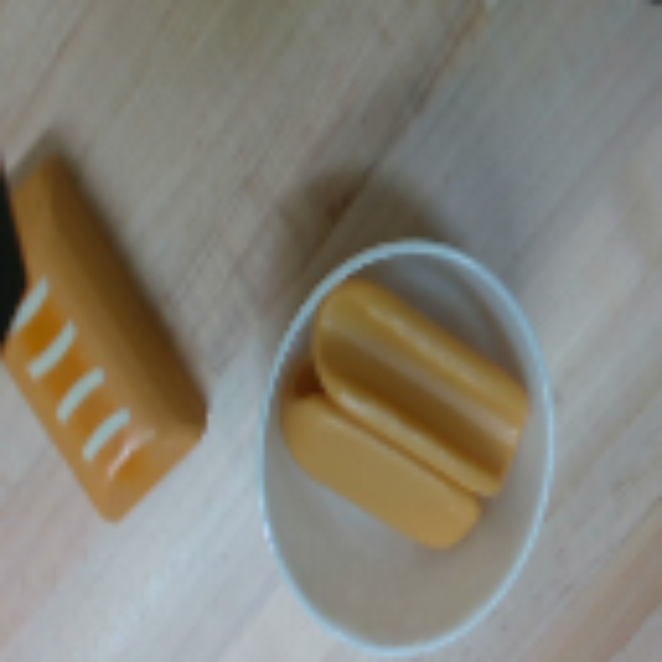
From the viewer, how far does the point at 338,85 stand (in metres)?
0.25

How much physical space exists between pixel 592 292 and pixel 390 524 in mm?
114

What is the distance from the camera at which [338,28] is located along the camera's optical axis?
244 mm

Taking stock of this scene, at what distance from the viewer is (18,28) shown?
238mm

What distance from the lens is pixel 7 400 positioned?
0.27 m

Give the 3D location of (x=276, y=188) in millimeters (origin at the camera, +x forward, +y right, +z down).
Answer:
(256, -22, -42)

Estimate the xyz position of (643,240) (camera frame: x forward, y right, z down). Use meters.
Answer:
(0.269, 0.130, -0.028)

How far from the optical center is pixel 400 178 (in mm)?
258

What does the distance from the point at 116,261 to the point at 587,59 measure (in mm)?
194

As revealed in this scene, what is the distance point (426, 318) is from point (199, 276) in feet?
0.31

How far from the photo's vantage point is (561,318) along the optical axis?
274mm

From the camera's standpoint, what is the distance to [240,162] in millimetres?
253

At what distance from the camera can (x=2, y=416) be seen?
26.9 centimetres

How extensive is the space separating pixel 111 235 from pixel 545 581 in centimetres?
22.5

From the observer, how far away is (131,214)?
0.837ft

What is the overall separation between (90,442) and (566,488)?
205 mm

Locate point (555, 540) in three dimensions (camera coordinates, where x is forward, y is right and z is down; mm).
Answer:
(296, 103, 73)

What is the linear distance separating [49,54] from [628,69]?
0.730 feet
